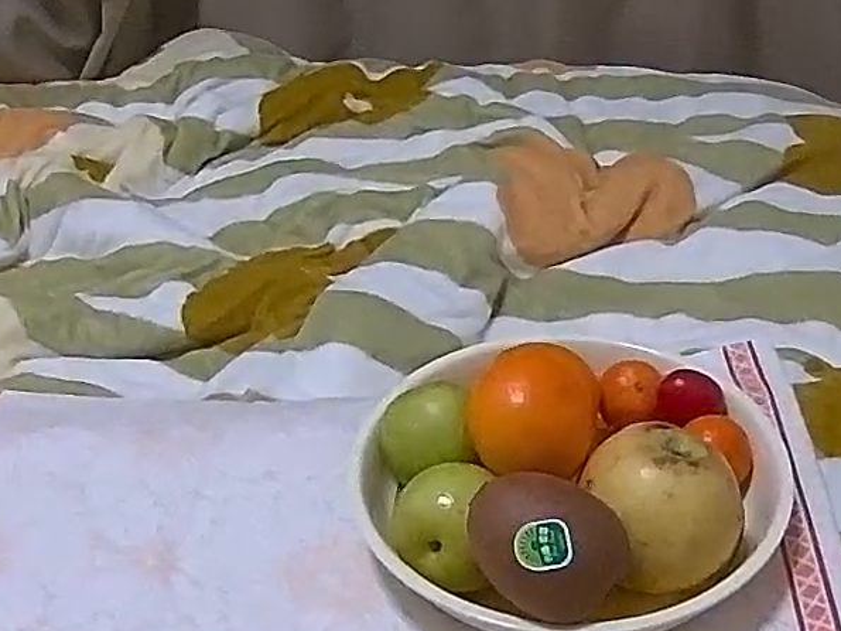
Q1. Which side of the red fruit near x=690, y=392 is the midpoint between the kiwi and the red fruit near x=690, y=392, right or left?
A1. Left.

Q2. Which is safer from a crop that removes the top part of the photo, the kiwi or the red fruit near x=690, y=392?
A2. The kiwi.

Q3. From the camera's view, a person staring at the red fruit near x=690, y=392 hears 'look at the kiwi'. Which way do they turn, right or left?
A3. Left.

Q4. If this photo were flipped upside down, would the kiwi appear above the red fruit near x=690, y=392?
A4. Yes.

